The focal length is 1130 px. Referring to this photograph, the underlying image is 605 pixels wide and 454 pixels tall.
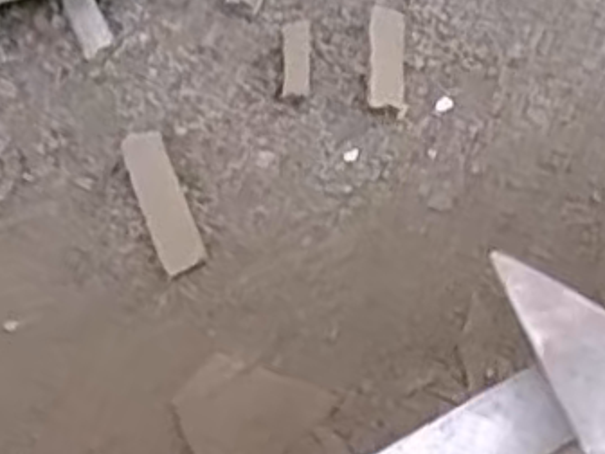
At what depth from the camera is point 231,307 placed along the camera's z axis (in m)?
0.791

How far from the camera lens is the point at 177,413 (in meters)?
0.749

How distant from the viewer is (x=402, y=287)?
2.611ft

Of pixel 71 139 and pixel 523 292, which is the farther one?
pixel 71 139

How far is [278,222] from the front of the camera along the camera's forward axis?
2.682 ft

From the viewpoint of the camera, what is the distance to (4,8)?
896 mm

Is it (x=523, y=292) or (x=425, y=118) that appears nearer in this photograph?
(x=523, y=292)

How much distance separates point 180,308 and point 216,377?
2.29 inches

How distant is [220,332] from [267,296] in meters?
0.042

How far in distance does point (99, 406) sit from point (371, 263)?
21.1 centimetres

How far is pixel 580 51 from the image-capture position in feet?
2.855

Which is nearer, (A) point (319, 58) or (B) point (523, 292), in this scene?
(B) point (523, 292)

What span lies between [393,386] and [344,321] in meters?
0.058

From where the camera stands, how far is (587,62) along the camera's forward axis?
86.7cm

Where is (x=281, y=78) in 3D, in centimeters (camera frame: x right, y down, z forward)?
(-1.4, -11.1, 86.4)

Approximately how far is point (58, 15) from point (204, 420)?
344 mm

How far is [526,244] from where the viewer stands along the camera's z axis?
0.803 meters

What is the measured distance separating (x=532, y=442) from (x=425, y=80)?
40.9 cm

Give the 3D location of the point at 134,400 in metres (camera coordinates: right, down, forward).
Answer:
(-0.111, 0.116, 0.757)

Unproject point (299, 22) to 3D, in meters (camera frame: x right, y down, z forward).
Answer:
(-0.001, -0.155, 0.878)

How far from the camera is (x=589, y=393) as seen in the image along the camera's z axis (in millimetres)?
474
